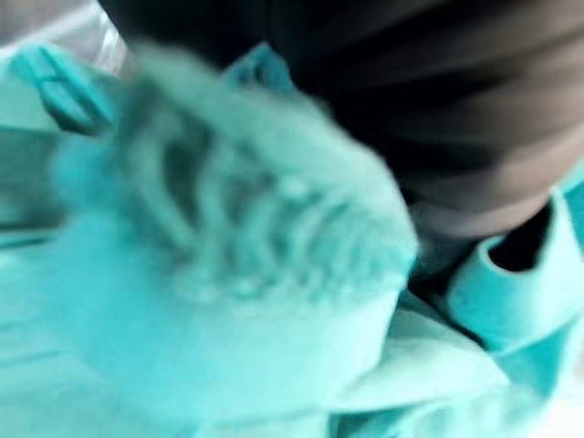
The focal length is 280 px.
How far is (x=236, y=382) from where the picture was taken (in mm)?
63

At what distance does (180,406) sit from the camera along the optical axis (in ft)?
0.206

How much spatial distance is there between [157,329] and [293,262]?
0.032 metres

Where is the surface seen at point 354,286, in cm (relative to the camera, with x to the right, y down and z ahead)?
(1.2, 1.1, 6.3)

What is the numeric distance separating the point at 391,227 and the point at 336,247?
0.014 metres

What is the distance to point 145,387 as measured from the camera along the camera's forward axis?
0.062 m

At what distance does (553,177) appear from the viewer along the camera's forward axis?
63 millimetres

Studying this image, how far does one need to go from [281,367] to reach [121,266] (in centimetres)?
4.1

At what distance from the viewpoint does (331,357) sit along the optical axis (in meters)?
0.067

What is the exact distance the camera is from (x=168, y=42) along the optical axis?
0.129 m

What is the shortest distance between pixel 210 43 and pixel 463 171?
0.373ft

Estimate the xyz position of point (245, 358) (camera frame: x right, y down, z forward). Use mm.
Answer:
(-12, 26, 62)

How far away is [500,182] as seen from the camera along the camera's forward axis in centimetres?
6.2

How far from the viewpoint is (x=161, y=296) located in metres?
0.059

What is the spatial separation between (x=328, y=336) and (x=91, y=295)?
5.3 centimetres

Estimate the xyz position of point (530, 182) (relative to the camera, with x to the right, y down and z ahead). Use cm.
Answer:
(5.1, -1.2, 6.3)

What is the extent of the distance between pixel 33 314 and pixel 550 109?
0.143 meters

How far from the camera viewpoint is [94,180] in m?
0.061
